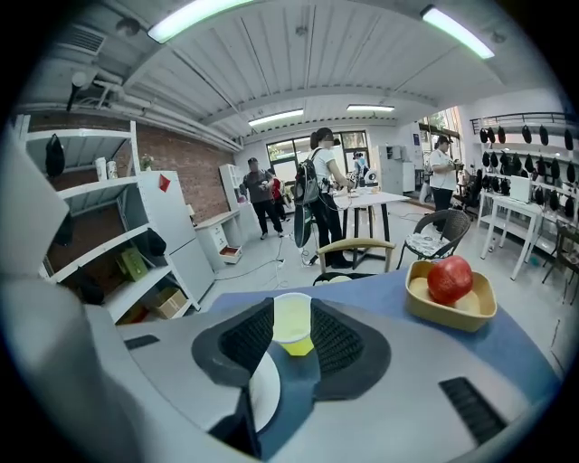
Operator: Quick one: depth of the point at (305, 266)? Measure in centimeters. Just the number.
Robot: 175.1
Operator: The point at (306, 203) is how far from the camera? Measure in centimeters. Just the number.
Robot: 127.6
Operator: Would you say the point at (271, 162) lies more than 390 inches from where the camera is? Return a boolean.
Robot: false
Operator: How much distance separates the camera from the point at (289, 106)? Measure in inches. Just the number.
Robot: 101.3
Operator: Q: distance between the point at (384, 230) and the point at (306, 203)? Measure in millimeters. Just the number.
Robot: 915
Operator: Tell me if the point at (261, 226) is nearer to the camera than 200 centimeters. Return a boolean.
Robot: false
